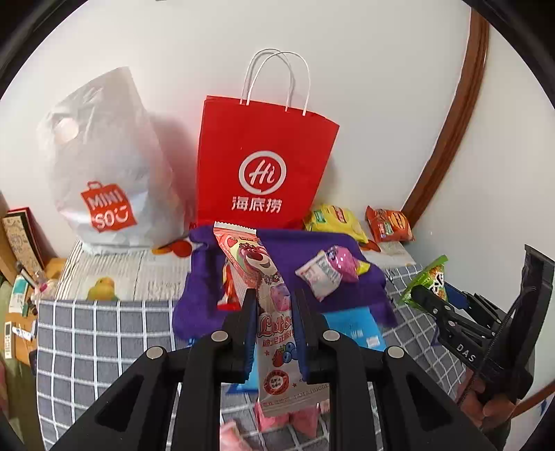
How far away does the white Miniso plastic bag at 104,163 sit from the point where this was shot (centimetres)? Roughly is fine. 21 centimetres
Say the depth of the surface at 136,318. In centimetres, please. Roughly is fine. 25 centimetres
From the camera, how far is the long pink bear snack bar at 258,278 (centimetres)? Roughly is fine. 12 centimetres
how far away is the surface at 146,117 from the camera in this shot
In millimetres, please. 237 millimetres
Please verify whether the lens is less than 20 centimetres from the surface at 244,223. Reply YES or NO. NO
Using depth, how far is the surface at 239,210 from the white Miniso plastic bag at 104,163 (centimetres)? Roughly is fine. 26 centimetres
